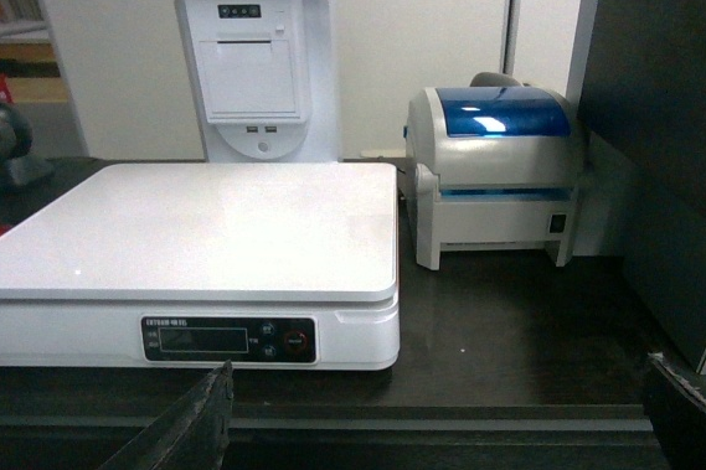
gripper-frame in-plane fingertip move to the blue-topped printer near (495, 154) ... 88 mm right / 81 mm down
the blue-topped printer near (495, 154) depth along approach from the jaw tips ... 404 mm
